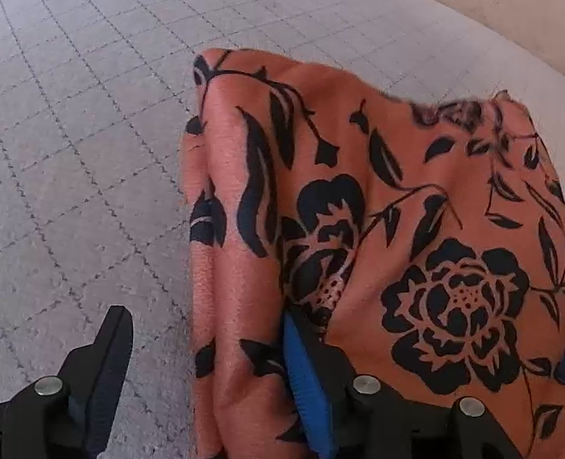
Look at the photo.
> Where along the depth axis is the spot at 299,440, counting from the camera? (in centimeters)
The camera is 8.9 centimeters from the spot at 299,440.
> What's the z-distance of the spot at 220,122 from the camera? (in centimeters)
Approximately 11.4 centimeters.
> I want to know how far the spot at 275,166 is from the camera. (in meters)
It's roughly 0.118 meters from the lens.
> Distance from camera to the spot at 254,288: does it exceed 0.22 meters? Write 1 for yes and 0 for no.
0
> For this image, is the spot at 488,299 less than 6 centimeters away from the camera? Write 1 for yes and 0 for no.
0
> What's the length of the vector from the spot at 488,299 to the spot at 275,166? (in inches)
I get 3.8 inches.
